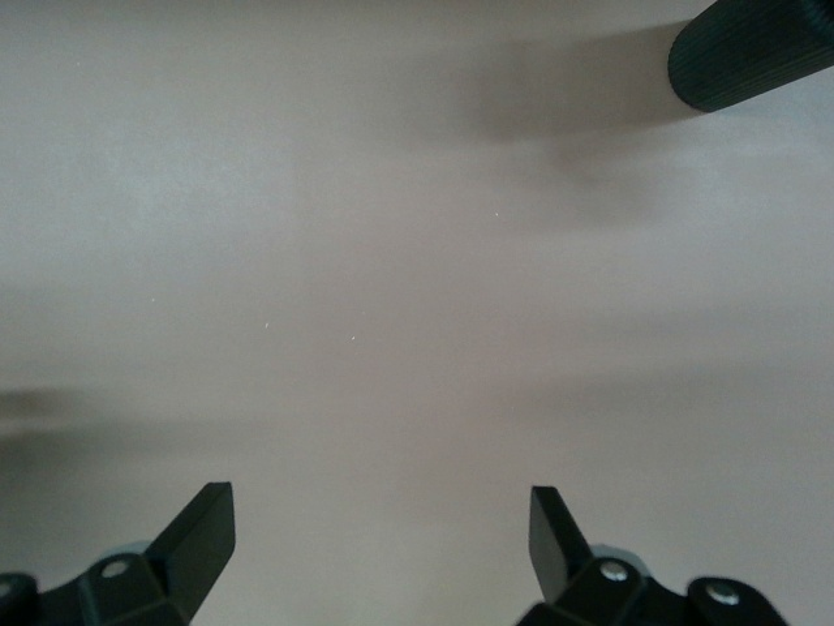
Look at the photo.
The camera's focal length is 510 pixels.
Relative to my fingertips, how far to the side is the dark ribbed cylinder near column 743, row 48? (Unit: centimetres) 26.5 cm right
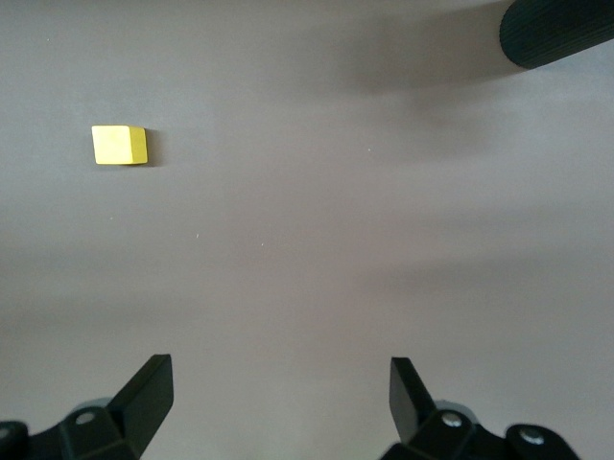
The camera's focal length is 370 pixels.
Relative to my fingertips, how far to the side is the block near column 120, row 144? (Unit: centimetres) 23.2 cm left
